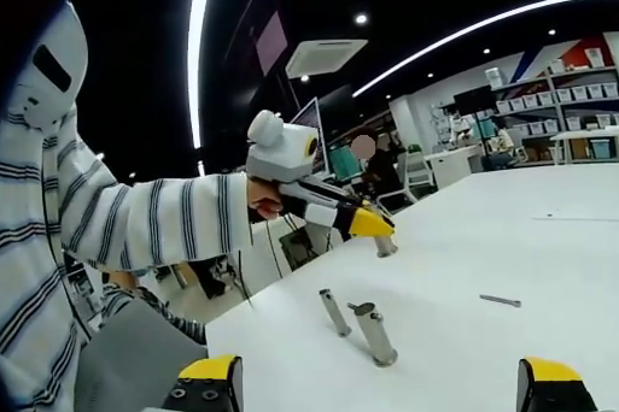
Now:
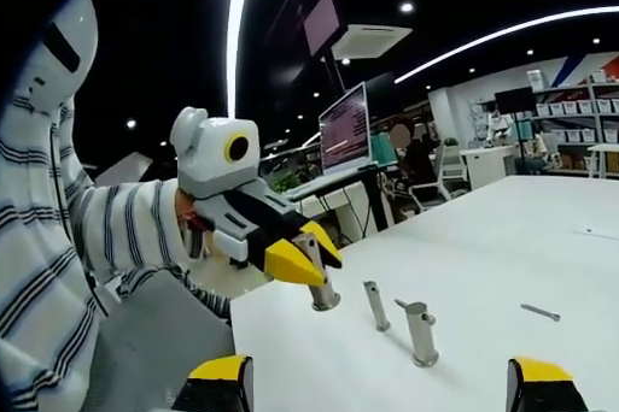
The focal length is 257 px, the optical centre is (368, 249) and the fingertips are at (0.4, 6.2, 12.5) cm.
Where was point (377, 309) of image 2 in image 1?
[335, 315]
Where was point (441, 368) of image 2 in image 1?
[400, 366]
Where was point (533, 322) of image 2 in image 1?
[492, 312]
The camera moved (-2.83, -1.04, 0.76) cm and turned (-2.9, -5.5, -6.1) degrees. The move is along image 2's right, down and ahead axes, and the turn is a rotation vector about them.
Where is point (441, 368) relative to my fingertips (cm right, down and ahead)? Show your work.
In image 1: (400, 366)
Lens distortion: too large to triangulate
Estimated depth ≈ 21.8 cm
Right of the camera ≈ 6.9 cm
Down from the camera ≈ 11.2 cm
Offset = (right, down, depth) - fingertips = (6.9, 11.2, 21.8) - (0.4, 6.2, 12.5) = (6.5, 5.0, 9.3) cm
Is that point where the fingertips would close? no
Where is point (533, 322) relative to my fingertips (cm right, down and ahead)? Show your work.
In image 1: (492, 312)
Lens distortion: too large to triangulate
Estimated depth ≈ 22.7 cm
Right of the camera ≈ 17.7 cm
Down from the camera ≈ 7.9 cm
Offset = (right, down, depth) - fingertips = (17.7, 7.9, 22.7) - (0.4, 6.2, 12.5) = (17.3, 1.7, 10.2) cm
Is that point where the fingertips would close? no
